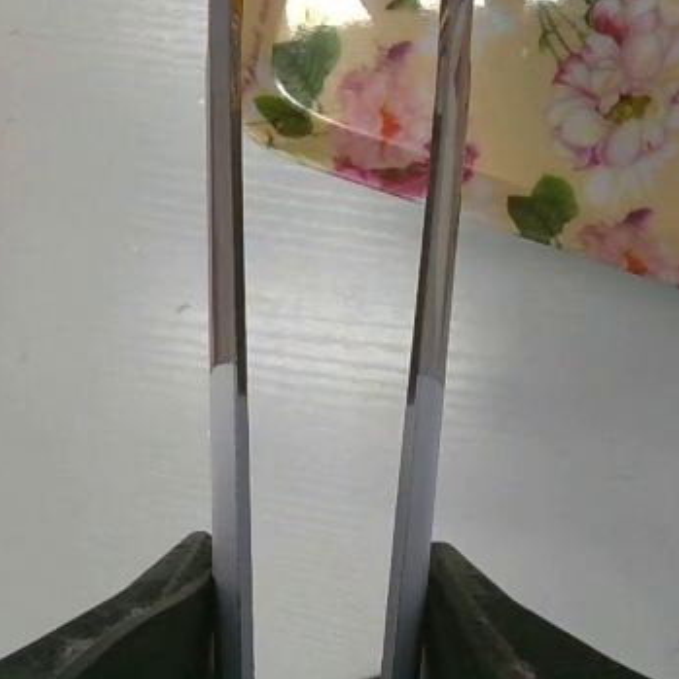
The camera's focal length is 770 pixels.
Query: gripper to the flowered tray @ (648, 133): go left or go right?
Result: That's right.
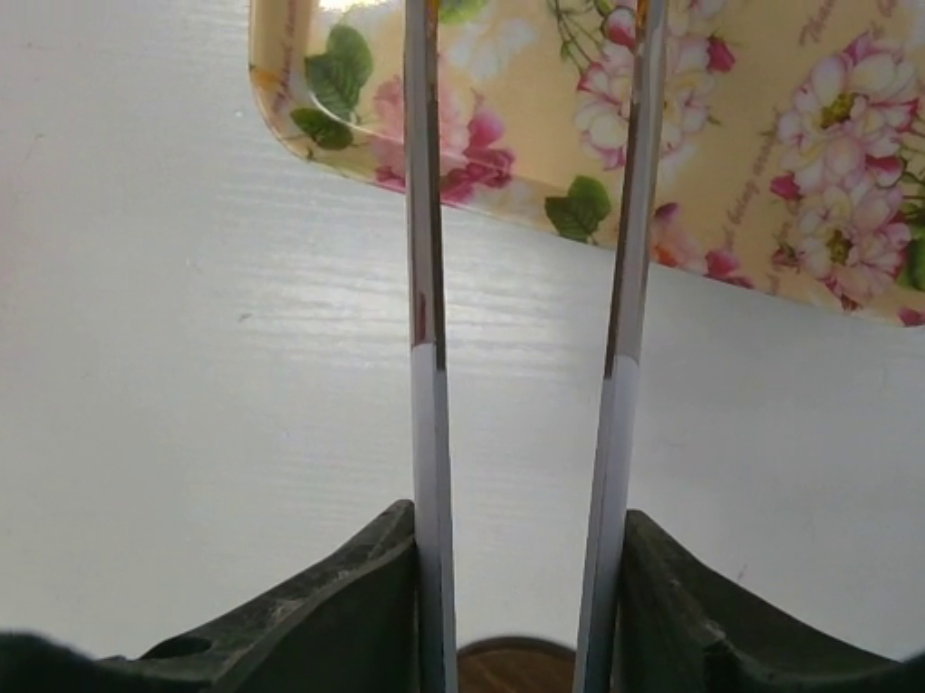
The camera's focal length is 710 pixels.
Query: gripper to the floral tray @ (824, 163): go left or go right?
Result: That's right.
